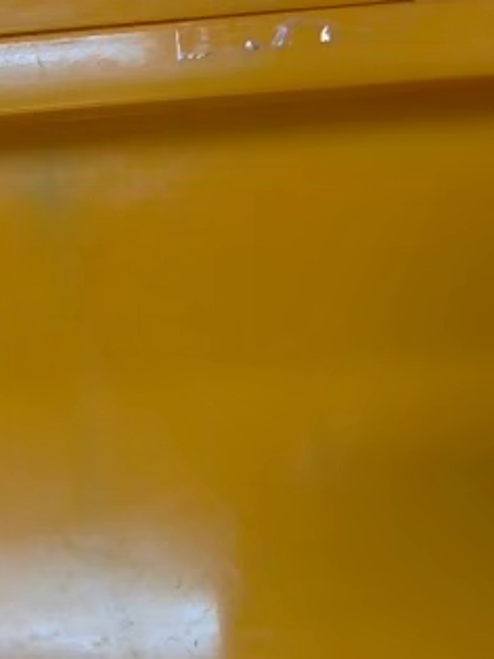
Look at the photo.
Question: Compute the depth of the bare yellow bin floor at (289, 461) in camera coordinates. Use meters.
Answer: About 0.263 meters.

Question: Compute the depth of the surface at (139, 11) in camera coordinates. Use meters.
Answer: About 0.162 meters.

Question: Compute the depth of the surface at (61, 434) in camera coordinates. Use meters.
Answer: About 0.262 meters.

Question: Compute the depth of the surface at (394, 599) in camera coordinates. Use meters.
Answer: About 0.278 meters.

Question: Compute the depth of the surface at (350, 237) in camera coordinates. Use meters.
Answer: About 0.240 meters.

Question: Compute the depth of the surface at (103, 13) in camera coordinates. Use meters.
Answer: About 0.162 meters.

